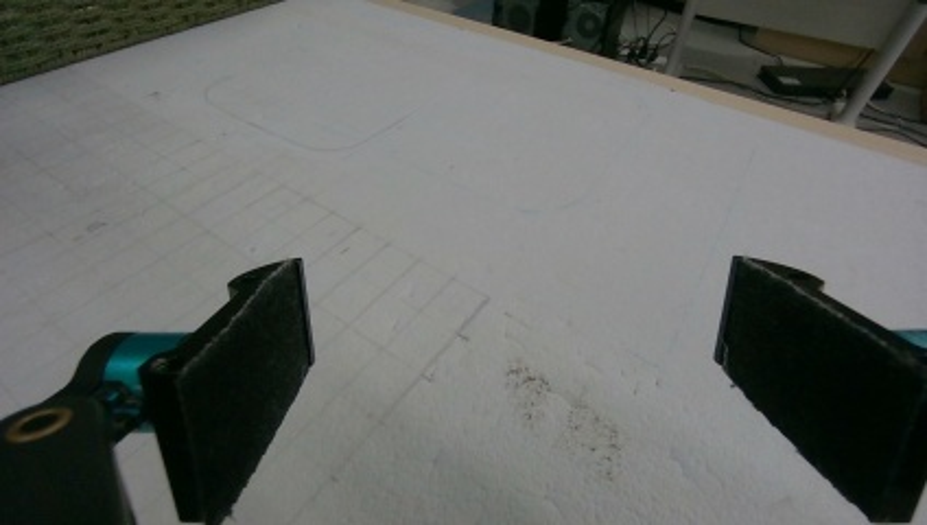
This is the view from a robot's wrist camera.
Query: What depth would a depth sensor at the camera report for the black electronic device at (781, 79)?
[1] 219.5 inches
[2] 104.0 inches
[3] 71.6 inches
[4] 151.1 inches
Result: 3
